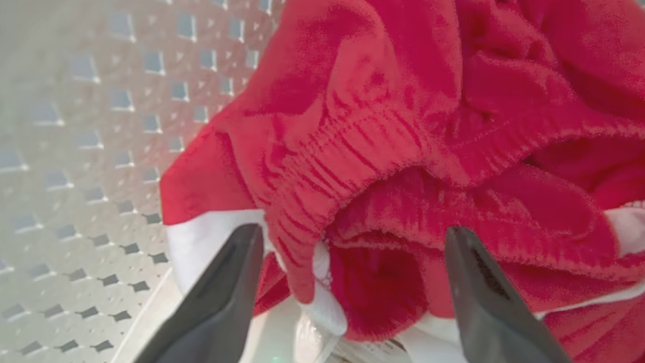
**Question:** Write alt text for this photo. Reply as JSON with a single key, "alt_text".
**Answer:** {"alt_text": "Crumpled red and white fabric beside a pale perforated surface, with two dark gripper fingers in the foreground"}

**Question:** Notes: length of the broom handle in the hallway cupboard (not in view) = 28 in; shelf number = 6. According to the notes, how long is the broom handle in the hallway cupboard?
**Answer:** 28 in

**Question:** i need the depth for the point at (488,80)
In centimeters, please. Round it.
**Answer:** 14 centimeters

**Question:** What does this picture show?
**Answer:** Crumpled red and white fabric, some of it gathered like an elastic edge, lies against a pale surface with rows of diamond-shaped holes, with two dark gripper fingers at the bottom.

